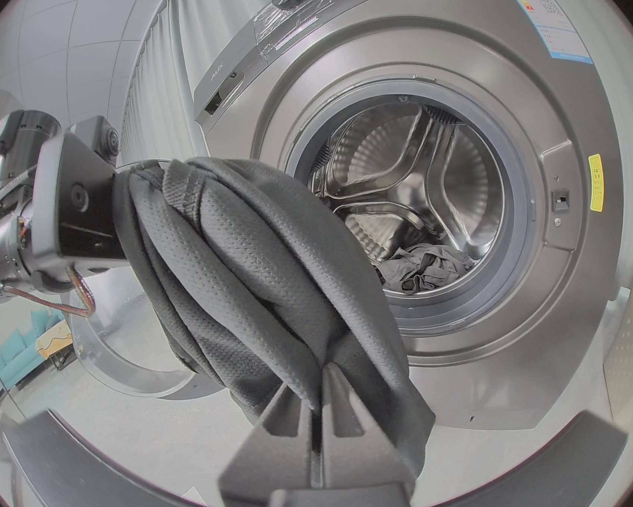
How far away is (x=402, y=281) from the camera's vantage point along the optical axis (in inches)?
13.75

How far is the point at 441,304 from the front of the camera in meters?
0.265

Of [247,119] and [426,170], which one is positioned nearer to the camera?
[247,119]

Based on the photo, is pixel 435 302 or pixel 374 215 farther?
pixel 374 215

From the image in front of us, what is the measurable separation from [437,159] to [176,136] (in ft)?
5.266

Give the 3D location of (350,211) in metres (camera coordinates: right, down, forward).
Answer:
(0.103, -0.128, 0.580)

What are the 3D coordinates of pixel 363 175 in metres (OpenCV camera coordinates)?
(0.129, -0.213, 0.508)

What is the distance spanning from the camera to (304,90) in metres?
0.210

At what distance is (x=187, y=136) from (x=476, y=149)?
1481mm

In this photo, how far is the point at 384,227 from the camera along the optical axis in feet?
1.834

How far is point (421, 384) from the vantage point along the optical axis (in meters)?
0.281

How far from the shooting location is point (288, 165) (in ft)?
0.864

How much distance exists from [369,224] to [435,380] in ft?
1.432

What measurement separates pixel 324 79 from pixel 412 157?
30.7 centimetres

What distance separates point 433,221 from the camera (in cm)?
44.3

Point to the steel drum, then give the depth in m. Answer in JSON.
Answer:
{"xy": [415, 166], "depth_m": 0.410}

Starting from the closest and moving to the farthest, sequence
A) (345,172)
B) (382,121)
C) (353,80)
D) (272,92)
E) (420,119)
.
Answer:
(353,80), (272,92), (420,119), (382,121), (345,172)

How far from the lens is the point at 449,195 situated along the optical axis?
40.3 centimetres
